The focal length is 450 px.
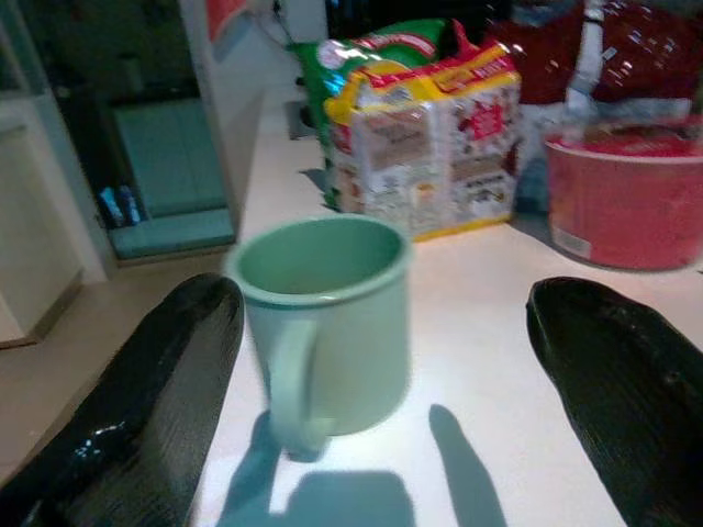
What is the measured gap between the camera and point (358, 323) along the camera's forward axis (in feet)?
0.564

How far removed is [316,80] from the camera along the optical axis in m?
0.390

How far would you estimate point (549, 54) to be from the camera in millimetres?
340

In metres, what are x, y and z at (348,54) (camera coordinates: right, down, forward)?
(-0.003, -0.174, 0.382)

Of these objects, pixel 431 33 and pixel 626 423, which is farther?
pixel 431 33

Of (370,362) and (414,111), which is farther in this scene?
(414,111)

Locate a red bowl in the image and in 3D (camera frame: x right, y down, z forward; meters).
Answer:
[626, 198], at (0.166, -0.036, 0.268)

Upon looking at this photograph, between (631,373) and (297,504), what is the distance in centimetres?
14.2

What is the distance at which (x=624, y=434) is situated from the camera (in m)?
0.071

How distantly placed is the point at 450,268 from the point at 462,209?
0.065 meters

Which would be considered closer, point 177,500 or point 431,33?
point 177,500

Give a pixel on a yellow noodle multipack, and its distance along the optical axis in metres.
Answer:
(428, 136), 0.320 metres

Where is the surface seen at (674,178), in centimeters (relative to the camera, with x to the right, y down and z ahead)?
(18.4, -4.5, 25.3)

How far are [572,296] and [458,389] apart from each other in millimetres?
138

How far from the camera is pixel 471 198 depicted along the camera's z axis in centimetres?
34.9

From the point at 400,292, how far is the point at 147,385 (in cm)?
13.2

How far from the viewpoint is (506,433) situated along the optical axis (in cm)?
18.6

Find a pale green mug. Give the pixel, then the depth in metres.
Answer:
[324,318], 0.166 metres

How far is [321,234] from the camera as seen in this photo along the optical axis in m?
0.224

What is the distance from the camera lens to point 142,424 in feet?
0.190
